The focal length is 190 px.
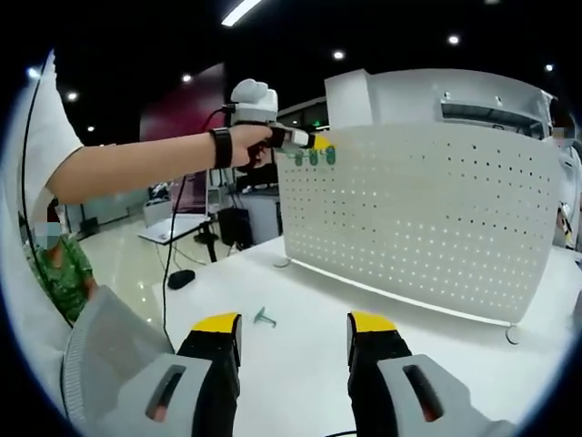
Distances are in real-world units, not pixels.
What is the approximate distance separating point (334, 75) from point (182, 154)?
350.8 centimetres

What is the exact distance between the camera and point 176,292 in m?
0.449

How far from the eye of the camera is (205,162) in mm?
231

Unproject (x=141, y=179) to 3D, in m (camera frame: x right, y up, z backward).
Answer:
(-0.203, 0.060, -0.190)

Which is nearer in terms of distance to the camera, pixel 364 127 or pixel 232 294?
pixel 364 127

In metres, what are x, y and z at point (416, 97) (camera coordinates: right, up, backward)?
(1.692, 1.756, -1.803)

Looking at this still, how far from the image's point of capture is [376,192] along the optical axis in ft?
1.182

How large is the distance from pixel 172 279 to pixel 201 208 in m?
0.396

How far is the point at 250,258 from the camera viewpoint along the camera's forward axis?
0.659m

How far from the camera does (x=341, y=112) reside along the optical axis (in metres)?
2.440

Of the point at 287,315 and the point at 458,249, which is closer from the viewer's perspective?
the point at 458,249

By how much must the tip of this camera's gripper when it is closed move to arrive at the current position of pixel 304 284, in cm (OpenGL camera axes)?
(1.5, -9.9, -35.8)

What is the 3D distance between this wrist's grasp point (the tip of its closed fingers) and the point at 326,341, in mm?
232

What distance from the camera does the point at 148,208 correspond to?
10.487ft

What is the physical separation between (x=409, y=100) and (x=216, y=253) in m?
3.541

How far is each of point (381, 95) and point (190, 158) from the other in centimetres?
302.1

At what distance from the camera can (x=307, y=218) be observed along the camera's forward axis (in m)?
0.519

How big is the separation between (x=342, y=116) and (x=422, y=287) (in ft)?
9.124

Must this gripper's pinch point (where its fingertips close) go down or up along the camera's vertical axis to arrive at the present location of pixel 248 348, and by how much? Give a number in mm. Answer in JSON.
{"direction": "down", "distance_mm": 165}

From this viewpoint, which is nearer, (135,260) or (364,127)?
(364,127)

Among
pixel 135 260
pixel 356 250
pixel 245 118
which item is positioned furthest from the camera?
pixel 135 260

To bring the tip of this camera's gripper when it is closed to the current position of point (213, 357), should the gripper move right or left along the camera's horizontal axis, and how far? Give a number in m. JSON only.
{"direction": "left", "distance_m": 0.045}

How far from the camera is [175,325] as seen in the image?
12.84 inches

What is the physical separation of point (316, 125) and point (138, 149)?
4011 millimetres

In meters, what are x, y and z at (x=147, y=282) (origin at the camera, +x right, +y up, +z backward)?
(-1.830, -0.717, -1.813)

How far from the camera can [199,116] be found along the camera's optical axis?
1.962ft

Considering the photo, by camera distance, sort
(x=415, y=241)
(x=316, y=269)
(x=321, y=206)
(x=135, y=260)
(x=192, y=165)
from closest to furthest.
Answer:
(x=192, y=165), (x=415, y=241), (x=321, y=206), (x=316, y=269), (x=135, y=260)
